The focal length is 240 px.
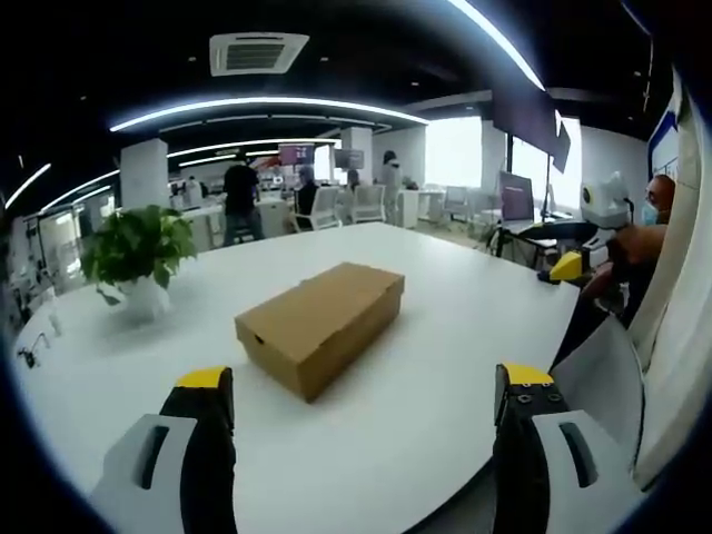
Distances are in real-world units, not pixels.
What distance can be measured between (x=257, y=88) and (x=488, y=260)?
4.296 metres

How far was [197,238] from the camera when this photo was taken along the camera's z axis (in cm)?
252.3

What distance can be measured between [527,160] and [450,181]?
197.5 cm

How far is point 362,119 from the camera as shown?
215.67 inches

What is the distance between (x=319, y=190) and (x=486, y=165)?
3.800 meters

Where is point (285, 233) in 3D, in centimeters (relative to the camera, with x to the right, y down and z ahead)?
(-112.0, -44.9, 316.8)

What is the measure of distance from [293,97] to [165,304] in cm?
425.8

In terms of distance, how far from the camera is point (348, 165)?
12.331 ft

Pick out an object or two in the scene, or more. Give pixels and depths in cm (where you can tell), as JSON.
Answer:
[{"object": "broad white worktop", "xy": [445, 335], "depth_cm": 43.4}, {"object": "white pot", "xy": [142, 299]}, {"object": "plain brown cardboard shoe box", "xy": [318, 322], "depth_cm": 33.2}]

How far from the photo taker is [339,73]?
2.954 m

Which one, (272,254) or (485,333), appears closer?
(485,333)

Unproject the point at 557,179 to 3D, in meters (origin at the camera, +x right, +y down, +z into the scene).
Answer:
(3.334, -1.472, 2.834)

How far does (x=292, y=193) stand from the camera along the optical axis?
332.7 centimetres

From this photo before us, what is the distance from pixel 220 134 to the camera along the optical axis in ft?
15.601

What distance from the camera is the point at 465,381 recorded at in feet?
1.046

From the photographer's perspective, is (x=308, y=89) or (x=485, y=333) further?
(x=308, y=89)

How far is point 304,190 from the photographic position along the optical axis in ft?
9.073

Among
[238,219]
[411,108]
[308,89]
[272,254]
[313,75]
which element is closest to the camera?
[272,254]
